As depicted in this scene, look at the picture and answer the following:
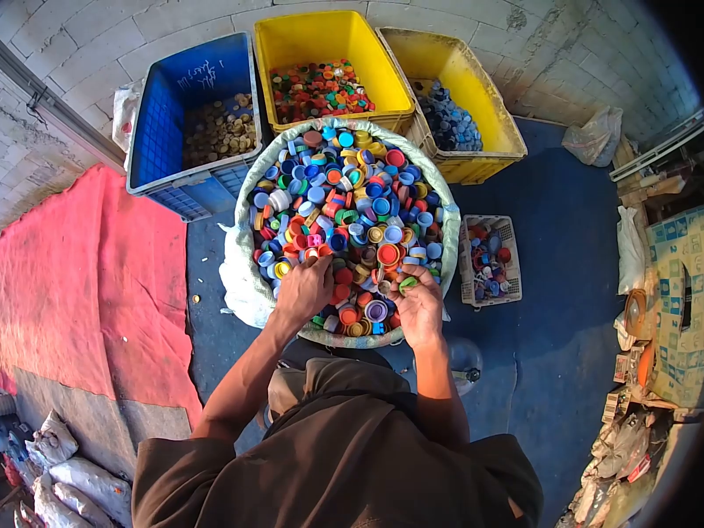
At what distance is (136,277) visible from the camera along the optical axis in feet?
4.000

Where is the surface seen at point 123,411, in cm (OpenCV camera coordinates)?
(-154.9, 104.8, 114.4)

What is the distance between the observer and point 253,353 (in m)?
0.367

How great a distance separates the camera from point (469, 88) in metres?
0.911

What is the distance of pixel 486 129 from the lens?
2.997ft

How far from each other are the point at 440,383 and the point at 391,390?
0.137 meters

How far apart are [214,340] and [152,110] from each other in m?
1.160

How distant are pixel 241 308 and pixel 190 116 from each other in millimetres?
878

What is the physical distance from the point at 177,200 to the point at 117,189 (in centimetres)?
116.3

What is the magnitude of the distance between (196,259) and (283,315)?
118.0cm

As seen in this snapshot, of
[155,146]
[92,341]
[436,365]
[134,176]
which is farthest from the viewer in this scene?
[92,341]

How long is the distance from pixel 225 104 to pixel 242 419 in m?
1.185

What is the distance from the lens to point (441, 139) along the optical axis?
0.906 metres

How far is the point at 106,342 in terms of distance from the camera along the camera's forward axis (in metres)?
1.157

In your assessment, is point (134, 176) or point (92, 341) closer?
point (134, 176)

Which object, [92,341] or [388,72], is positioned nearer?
[388,72]

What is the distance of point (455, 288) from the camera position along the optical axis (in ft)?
4.658

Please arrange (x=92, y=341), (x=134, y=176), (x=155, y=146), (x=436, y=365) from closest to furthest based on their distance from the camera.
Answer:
1. (x=436, y=365)
2. (x=134, y=176)
3. (x=155, y=146)
4. (x=92, y=341)

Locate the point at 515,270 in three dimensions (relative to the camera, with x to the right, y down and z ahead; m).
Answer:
(0.945, 0.038, 1.348)

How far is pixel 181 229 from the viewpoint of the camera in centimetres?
126.8

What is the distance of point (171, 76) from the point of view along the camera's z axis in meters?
0.703

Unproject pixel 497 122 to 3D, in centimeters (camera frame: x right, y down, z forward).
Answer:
(58.5, -54.3, 83.9)
